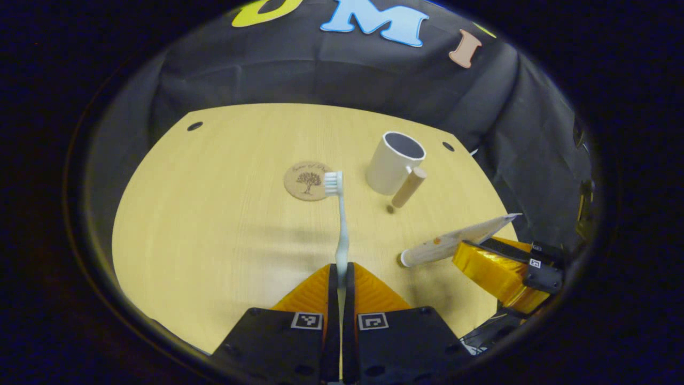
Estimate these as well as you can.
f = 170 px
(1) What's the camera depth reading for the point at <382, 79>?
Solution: 49.4 centimeters
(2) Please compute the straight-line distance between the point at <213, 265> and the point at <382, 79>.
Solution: 78.1 centimeters
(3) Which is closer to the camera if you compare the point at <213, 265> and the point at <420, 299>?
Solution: the point at <213, 265>
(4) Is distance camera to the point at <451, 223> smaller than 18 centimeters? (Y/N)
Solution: N
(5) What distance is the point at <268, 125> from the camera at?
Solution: 39.8 centimeters
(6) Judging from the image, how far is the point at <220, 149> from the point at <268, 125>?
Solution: 15.4 centimeters
